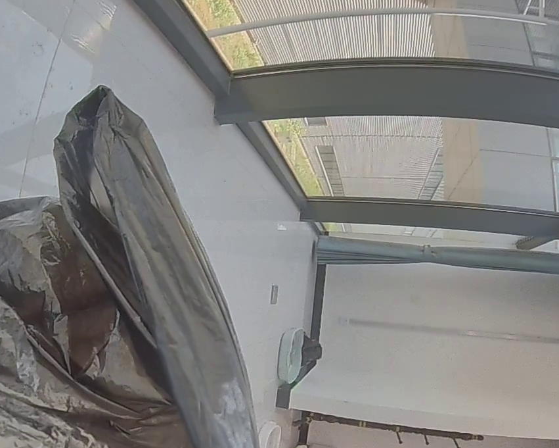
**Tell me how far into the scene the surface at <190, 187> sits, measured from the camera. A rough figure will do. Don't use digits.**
forty-one inches

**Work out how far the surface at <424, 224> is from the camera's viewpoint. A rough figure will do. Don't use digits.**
ninety-two inches

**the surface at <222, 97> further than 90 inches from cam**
no

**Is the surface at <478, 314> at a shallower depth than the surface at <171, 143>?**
no

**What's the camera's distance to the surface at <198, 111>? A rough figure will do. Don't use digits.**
forty-three inches

